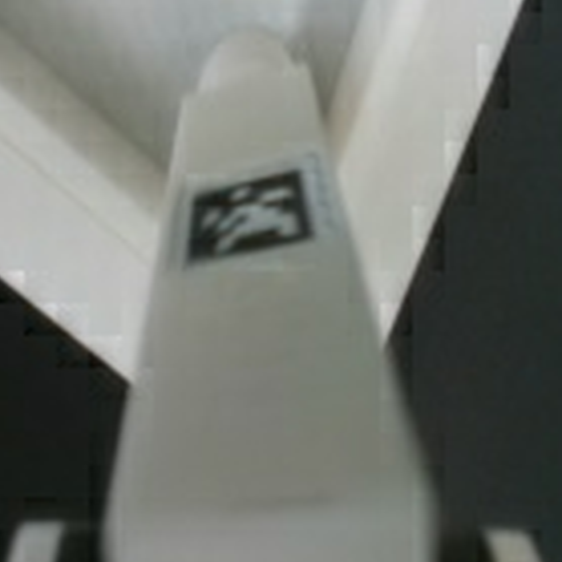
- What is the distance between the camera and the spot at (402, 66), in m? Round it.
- Approximately 0.16 m.
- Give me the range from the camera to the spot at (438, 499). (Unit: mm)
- Looks like 227 mm.
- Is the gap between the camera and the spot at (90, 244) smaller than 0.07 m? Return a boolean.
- false
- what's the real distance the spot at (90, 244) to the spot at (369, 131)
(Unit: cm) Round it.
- 8 cm
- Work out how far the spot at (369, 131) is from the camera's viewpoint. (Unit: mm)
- I'd say 165 mm.
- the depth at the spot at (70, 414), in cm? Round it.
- Roughly 21 cm.
